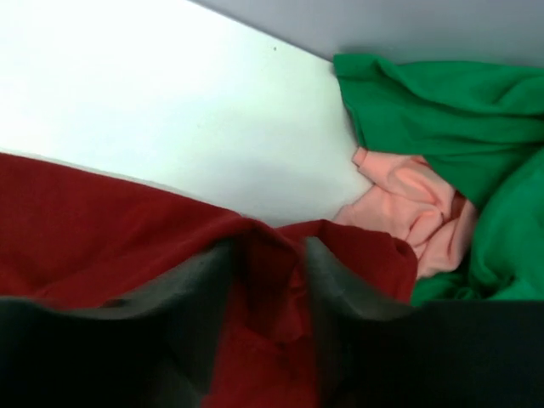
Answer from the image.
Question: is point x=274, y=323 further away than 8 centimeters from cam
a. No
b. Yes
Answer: b

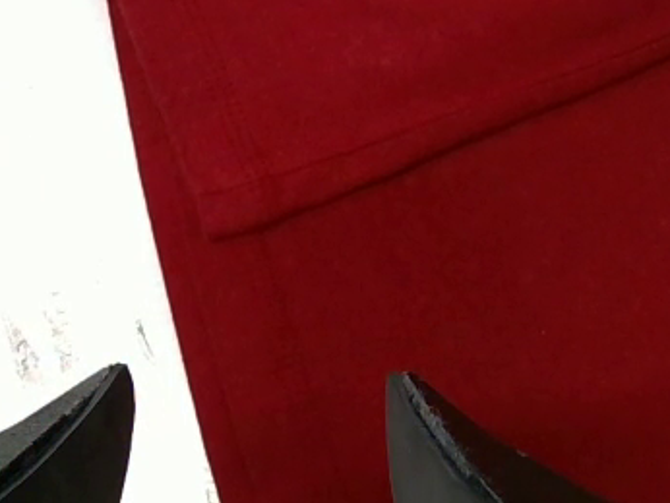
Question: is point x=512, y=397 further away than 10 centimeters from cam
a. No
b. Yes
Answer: b

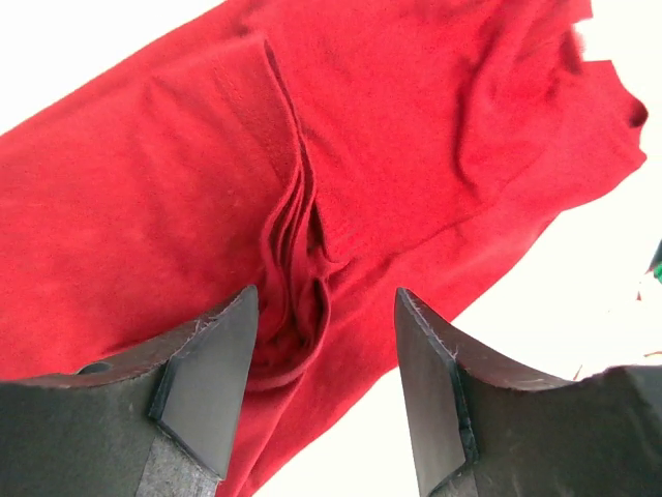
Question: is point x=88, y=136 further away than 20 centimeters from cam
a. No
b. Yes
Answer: a

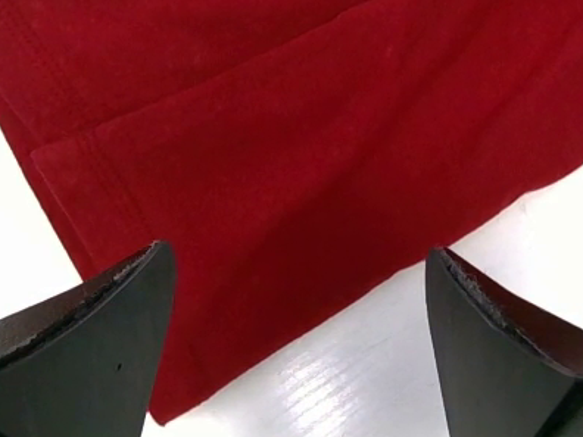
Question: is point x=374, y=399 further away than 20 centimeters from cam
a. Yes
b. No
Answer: a

